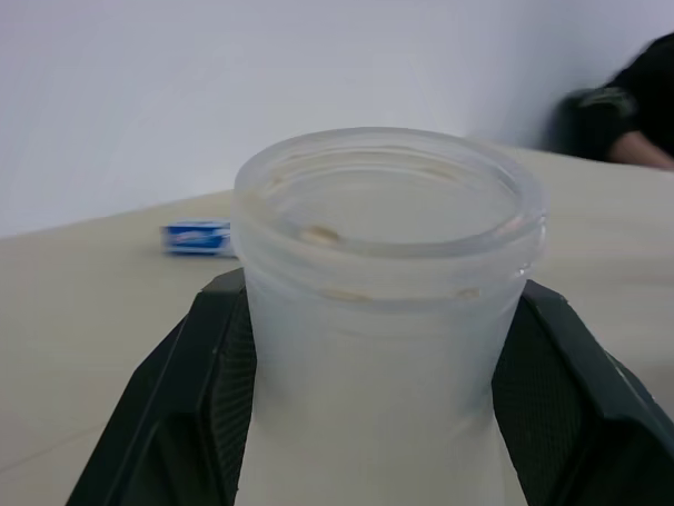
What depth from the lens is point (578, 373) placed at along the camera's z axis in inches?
2.40

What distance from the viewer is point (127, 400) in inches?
2.40

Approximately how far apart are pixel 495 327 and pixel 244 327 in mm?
41

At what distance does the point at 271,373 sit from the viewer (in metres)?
0.076

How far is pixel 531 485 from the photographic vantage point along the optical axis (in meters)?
0.068

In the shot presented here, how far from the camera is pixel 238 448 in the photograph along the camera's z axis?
6.8cm

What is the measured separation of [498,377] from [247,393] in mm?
44

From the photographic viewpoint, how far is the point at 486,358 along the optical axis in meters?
0.073

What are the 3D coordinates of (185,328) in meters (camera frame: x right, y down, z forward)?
(-0.023, 0.012, 0.066)

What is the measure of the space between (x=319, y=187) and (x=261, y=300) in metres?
0.026

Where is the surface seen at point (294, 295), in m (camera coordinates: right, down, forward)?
(-0.006, 0.006, 0.065)

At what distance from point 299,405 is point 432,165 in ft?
0.166

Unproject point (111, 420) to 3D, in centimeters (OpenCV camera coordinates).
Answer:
(-3.1, 2.3, 6.0)

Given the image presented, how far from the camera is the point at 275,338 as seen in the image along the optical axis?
71 mm

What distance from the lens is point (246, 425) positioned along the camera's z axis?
2.82 inches

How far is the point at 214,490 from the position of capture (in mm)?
64
